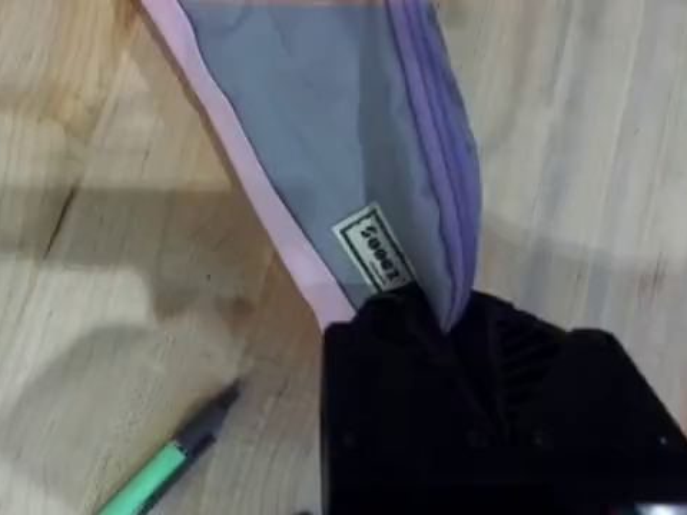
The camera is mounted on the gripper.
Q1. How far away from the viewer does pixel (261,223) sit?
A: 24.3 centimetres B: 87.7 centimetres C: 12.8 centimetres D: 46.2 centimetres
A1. A

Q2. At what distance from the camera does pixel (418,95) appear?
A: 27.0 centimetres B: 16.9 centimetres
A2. B

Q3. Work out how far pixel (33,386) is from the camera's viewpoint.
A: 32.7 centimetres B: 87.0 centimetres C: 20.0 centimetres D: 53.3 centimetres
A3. C

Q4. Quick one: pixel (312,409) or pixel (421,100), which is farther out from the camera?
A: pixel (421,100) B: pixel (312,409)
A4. B

